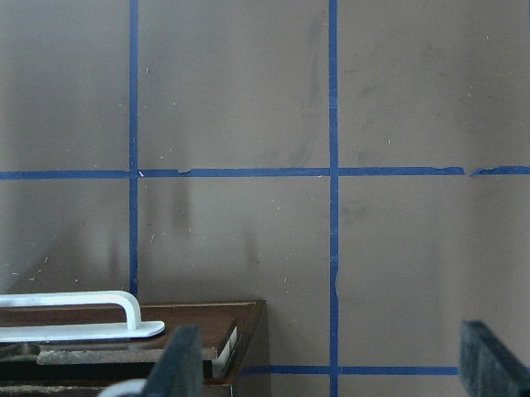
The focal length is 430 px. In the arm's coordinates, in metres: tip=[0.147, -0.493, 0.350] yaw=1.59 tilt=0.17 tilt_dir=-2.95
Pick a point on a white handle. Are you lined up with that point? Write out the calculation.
White handle: at (138, 329)
Going straight down, the gripper lands at: (317, 246)
Error right in the image: about -0.161 m
Error up in the image: about -0.059 m
Image right, in the arm's axes = (cos(yaw), sin(yaw)) = (cos(1.59), sin(1.59)) = (-0.019, 1.000)
Image up, in the arm's axes = (-sin(yaw), cos(yaw)) = (-1.000, -0.019)
Move = error right * image right + error up * image up = -0.161 * (-0.019, 1.000) + (-0.059) * (-1.000, -0.019) = (0.062, -0.160) m
New position = tip + move = (0.147, -0.493) + (0.062, -0.160) = (0.209, -0.653) m
Length of the move = sqrt(0.062^2 + (-0.160)^2) = 0.172 m
Lined up (within 0.02 m)? 0.172 >= 0.02, so no
